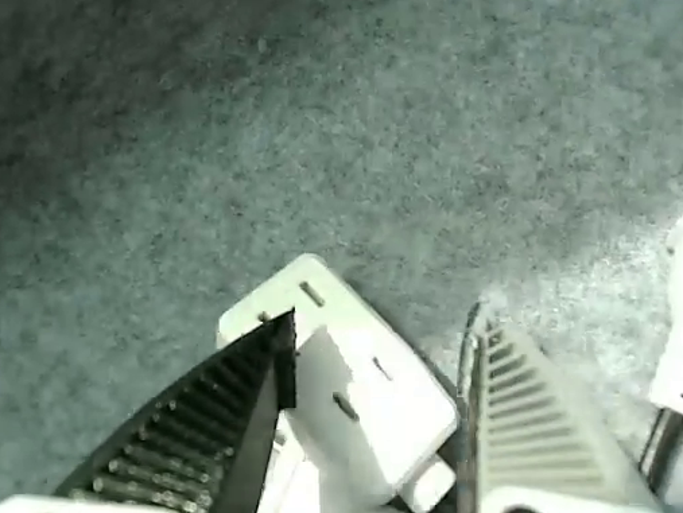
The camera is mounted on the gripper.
[INFO] camera-to-pixel (548,380) distance: 4 inches
[INFO] measured distance pixel (517,222) to pixel (310,220): 2 inches
[INFO] spatial distance the white outlet socket at (356,393) to pixel (43,30): 5 inches
[INFO] straight-line distance pixel (400,496) to pixel (251,49): 4 inches
[INFO] range to pixel (536,107): 5 inches
[INFO] pixel (400,496) observed depth: 5 inches
[INFO] estimated depth of the white outlet socket at (356,393): 5 inches
